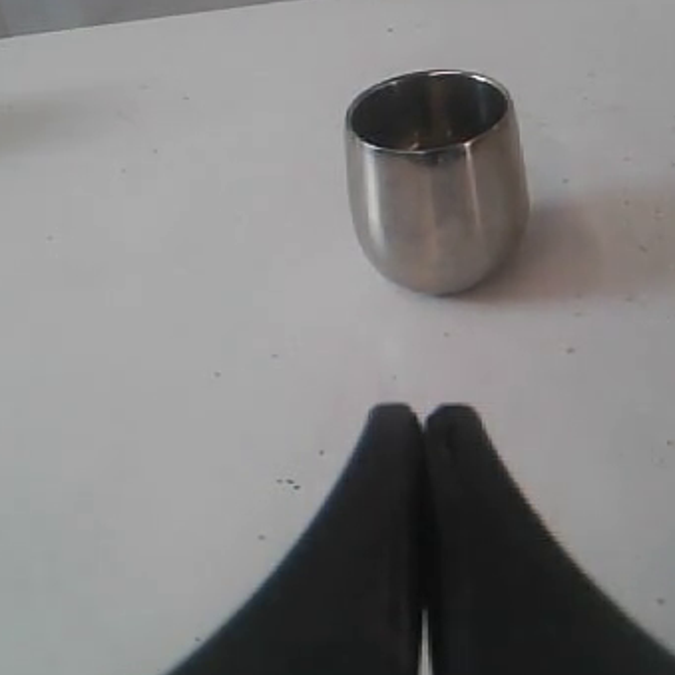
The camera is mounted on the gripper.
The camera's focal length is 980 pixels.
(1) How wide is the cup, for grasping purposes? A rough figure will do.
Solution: 0.07 m
